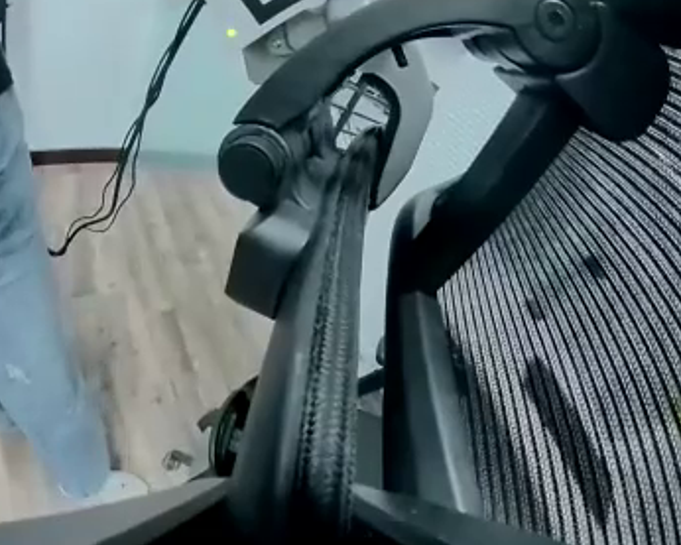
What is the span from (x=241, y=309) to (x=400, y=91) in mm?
1207

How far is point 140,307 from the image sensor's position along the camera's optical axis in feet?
3.307

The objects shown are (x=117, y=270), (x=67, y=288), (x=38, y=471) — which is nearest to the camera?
(x=38, y=471)

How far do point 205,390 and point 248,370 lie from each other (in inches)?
7.81

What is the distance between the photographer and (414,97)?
0.644 feet

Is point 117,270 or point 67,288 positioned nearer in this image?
point 67,288

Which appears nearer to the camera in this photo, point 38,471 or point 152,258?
point 38,471

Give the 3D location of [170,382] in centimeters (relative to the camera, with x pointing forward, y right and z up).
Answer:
(89.0, -60.2, -37.5)

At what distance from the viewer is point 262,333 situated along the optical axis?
1244mm

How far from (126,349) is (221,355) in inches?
14.37

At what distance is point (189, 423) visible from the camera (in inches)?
32.83

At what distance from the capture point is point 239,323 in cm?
121.2

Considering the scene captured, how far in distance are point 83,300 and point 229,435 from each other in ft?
3.288

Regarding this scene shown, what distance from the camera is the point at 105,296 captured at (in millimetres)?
955

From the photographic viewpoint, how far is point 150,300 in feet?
3.453

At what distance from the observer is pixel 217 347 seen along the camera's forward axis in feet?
3.561

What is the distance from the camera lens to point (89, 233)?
1.088m

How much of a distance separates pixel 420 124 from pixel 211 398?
1.050 metres

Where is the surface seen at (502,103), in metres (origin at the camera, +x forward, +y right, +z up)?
(0.987, 0.575, 0.607)

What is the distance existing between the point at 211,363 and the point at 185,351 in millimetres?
110

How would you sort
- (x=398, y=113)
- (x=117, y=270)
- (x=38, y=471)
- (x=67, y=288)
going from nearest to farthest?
(x=398, y=113)
(x=38, y=471)
(x=67, y=288)
(x=117, y=270)

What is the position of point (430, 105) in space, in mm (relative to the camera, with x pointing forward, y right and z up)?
(201, 63, 115)

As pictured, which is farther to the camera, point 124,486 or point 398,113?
point 124,486
